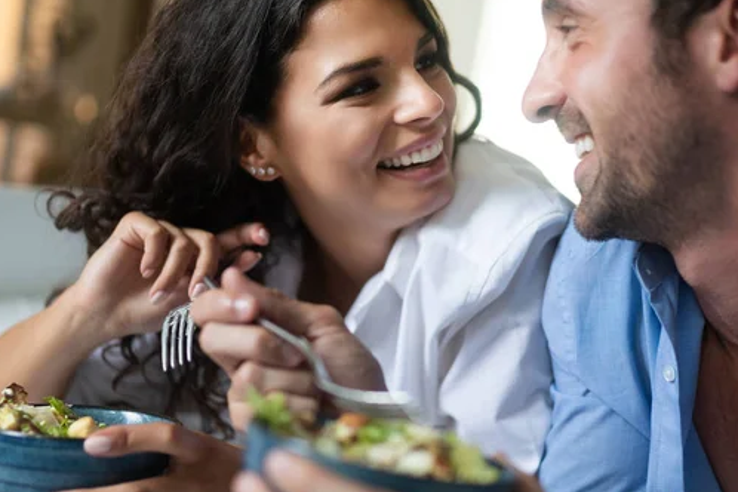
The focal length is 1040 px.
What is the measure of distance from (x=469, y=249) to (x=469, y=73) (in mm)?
2056

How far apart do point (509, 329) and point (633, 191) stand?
12.9 inches

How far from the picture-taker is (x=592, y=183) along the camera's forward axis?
110 cm

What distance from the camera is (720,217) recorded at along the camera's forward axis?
1074 millimetres

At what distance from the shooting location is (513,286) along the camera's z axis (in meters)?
1.35

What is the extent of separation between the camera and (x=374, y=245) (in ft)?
4.95

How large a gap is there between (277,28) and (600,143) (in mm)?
578

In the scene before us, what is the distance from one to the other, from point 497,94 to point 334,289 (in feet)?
5.58

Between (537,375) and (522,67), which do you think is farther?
(522,67)

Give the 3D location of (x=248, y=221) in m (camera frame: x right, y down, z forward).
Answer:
(-0.19, -0.04, 1.66)

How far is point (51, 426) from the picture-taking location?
1001mm

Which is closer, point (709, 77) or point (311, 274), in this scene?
point (709, 77)

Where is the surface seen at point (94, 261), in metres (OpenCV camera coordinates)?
(-0.39, 0.02, 1.49)

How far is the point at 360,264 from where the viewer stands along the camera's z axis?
157 cm

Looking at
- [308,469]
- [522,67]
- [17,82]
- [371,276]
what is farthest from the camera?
[17,82]

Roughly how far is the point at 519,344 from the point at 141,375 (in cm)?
60

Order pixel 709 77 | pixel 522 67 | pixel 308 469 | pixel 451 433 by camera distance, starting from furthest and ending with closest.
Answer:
pixel 522 67 > pixel 709 77 > pixel 451 433 > pixel 308 469

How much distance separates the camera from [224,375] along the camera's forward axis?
5.19 ft

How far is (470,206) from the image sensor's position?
4.62ft

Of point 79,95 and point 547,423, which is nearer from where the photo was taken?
point 547,423

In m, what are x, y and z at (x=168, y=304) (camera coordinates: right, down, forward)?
(-0.28, 0.08, 1.43)

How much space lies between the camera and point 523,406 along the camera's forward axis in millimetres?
1317

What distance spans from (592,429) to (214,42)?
0.77 m
